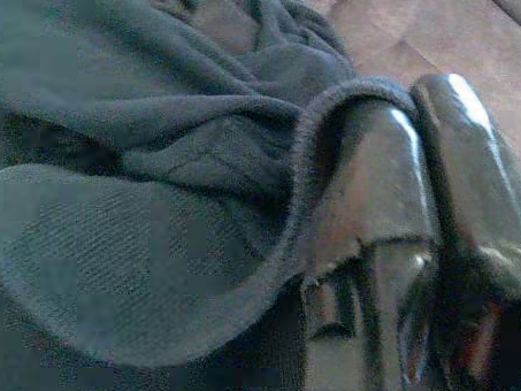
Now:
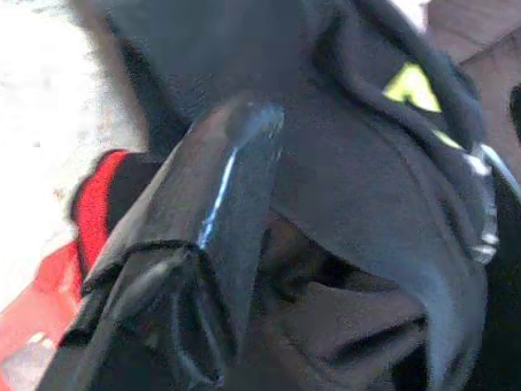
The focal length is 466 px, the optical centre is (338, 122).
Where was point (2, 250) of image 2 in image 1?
out of view
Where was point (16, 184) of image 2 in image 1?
out of view
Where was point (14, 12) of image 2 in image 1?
out of view
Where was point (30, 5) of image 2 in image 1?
out of view
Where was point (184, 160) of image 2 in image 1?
on the gripper
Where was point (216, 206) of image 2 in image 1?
on the gripper
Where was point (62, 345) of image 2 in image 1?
on the gripper
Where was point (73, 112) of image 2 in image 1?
out of view
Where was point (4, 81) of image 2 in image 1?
out of view
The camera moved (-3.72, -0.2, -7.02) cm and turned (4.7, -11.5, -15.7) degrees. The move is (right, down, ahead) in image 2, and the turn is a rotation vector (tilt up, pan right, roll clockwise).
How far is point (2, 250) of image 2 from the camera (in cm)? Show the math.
In image 1: out of view, so can't triangulate
Depth ≈ 75.9 cm
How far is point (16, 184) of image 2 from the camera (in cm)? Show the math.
In image 1: out of view, so can't triangulate
Depth ≈ 82.5 cm
